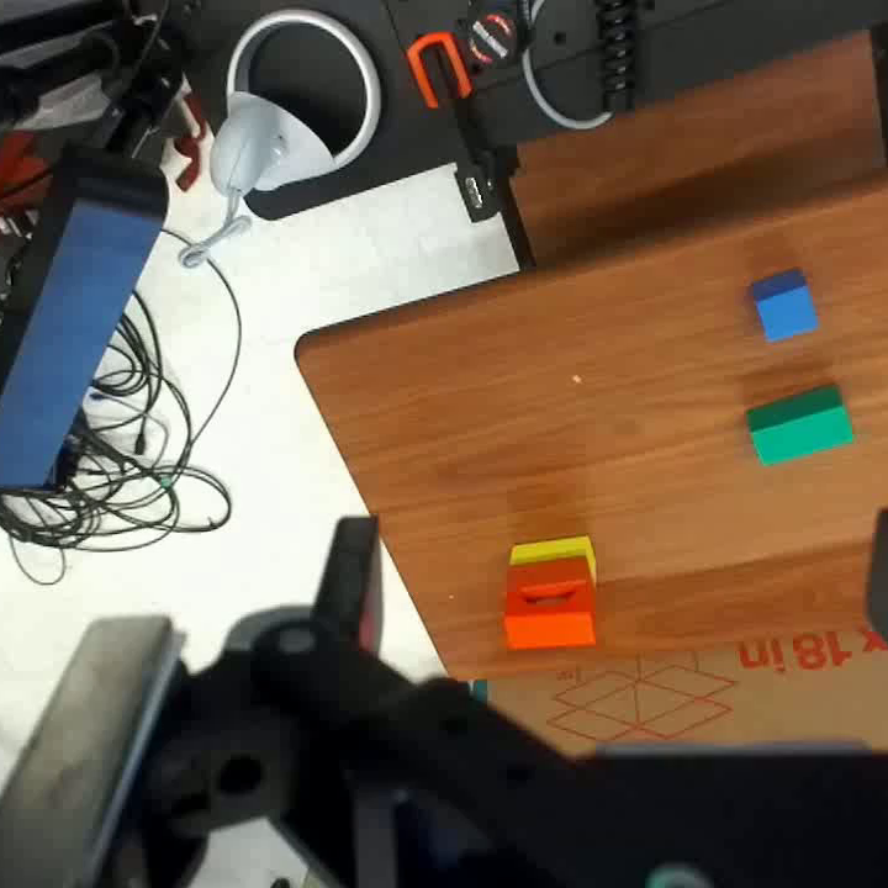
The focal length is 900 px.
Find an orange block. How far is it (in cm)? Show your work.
Position in the image: (551, 583)
Edge pixels: (506, 605), (593, 600)
Apparent size = √((593 − 506)² + (605 − 600)²) = 87 px
Physical size ≈ 6.6 cm
Distance from the camera = focal length × physical size / apparent size = 900 × 6.6 / 87 = 68.3 cm
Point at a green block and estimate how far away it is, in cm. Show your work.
Position in the image: (798, 427)
Edge pixels: (753, 439), (847, 412)
Apparent size = √((847 − 753)² + (439 − 412)²) = 98 px
Physical size ≈ 6.1 cm
Distance from the camera = focal length × physical size / apparent size = 900 × 6.1 / 98 = 56.0 cm
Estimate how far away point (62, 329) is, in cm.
37.6
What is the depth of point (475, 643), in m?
0.786
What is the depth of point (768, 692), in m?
0.693
